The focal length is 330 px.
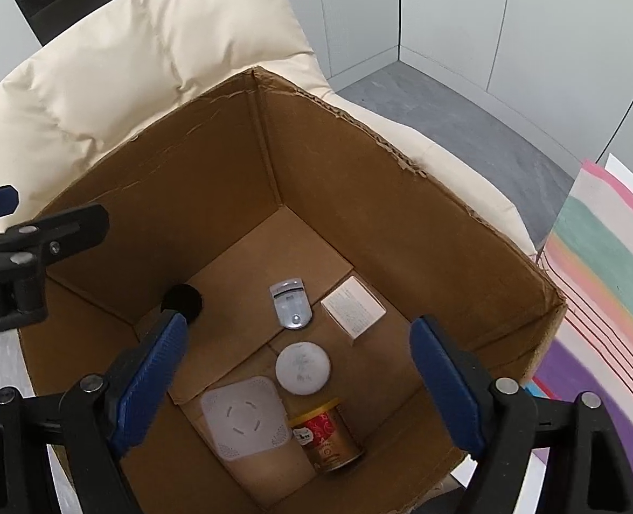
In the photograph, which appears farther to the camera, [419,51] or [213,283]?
[419,51]

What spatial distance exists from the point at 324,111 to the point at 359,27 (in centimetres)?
101.9

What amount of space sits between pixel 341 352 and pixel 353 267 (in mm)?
98

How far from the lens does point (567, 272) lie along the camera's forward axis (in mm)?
313

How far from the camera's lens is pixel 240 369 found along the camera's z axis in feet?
1.137

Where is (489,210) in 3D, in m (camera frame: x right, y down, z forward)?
(0.167, -0.041, 0.287)

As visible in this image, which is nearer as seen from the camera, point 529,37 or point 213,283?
point 213,283

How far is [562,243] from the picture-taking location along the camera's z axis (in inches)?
12.89

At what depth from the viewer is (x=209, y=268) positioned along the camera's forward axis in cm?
40.2

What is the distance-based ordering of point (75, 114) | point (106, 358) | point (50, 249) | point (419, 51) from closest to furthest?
point (50, 249), point (106, 358), point (75, 114), point (419, 51)

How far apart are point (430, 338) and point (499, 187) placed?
972 millimetres

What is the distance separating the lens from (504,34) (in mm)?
728

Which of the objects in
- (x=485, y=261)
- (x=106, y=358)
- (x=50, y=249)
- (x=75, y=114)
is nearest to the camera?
(x=50, y=249)

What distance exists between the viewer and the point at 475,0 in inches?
27.96

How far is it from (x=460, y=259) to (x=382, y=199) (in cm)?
7.2

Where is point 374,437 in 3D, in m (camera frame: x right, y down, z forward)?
(0.059, 0.180, 0.292)

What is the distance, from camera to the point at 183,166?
0.272m

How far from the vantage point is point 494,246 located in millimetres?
174

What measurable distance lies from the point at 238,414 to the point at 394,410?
0.160 m

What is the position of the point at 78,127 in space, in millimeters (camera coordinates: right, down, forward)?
(-284, -149, 299)

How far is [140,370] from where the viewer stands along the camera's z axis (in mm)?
77

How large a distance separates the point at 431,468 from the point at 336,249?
275 millimetres

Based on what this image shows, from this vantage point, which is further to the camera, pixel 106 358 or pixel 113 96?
pixel 113 96
